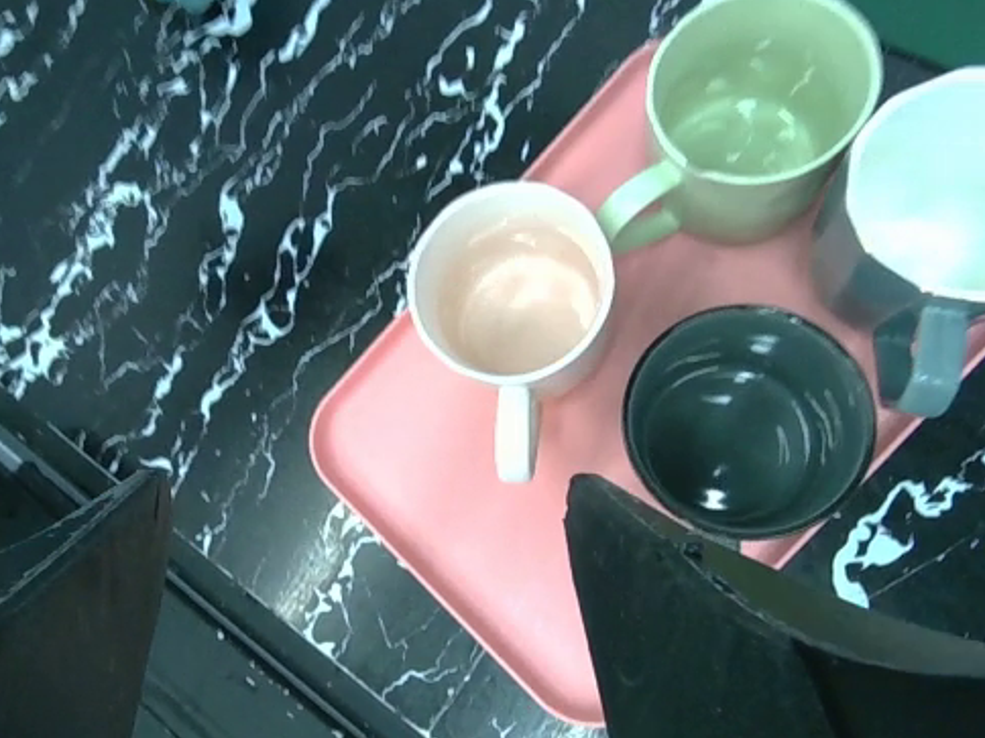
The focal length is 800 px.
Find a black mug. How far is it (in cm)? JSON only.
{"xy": [749, 417], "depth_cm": 36.7}
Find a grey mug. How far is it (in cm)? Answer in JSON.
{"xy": [941, 198], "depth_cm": 27.5}
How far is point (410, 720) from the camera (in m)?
0.406
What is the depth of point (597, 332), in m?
0.322
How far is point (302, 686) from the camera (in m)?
0.427
